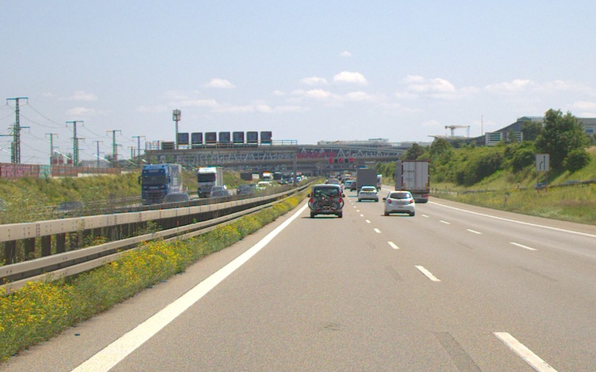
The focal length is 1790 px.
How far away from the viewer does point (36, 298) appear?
683 inches

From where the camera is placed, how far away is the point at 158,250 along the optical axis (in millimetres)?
28331

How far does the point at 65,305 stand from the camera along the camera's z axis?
1798 centimetres

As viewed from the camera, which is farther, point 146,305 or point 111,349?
point 146,305

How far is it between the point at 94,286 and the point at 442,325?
13.8 ft

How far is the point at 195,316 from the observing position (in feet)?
69.8

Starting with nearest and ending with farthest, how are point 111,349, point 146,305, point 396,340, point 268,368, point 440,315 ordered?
point 268,368
point 111,349
point 396,340
point 440,315
point 146,305

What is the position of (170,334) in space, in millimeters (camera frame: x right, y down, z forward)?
(-1323, 1524, 18542)

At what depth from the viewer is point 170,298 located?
24702mm

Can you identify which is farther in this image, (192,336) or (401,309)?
(401,309)

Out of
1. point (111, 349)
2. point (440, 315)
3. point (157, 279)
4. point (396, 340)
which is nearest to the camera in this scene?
point (111, 349)

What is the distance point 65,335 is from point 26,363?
282 centimetres

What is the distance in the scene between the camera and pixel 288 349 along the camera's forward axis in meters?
17.1

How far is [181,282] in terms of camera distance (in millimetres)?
28950

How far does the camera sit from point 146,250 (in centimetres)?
2781

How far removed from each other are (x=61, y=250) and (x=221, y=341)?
6724 millimetres

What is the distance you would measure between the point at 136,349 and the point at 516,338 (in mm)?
4006

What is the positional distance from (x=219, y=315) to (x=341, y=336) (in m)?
3.22

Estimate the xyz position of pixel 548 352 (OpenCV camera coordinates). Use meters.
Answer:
(2.34, 1.55, 16.69)

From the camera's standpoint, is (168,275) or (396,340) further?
(168,275)

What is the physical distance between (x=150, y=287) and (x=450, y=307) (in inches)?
190

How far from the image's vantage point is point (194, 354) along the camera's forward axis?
1649cm

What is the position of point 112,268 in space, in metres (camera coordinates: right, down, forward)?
(-2.56, 1.13, 24.82)
